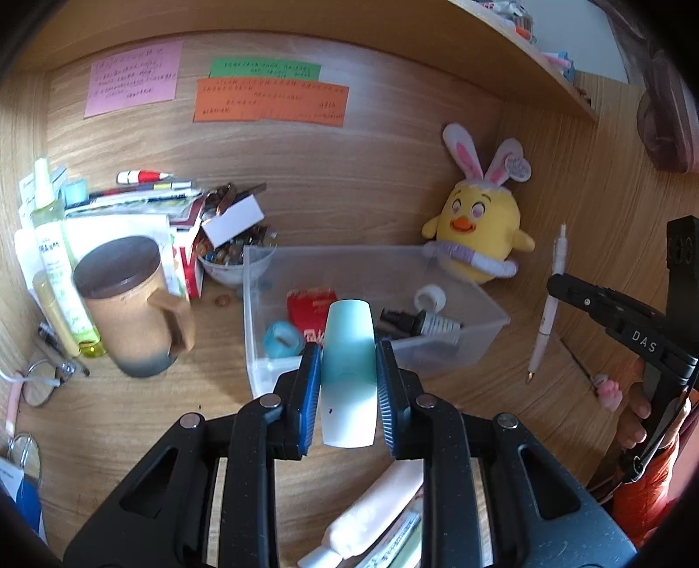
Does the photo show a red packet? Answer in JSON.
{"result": true}
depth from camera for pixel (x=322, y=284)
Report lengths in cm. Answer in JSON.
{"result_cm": 33.7}
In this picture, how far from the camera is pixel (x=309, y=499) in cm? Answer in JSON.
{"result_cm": 15.0}
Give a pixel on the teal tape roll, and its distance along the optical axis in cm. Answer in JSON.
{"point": [283, 339], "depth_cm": 24.6}
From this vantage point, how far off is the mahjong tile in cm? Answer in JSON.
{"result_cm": null}
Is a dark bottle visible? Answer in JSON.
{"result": true}
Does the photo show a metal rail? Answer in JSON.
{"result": false}
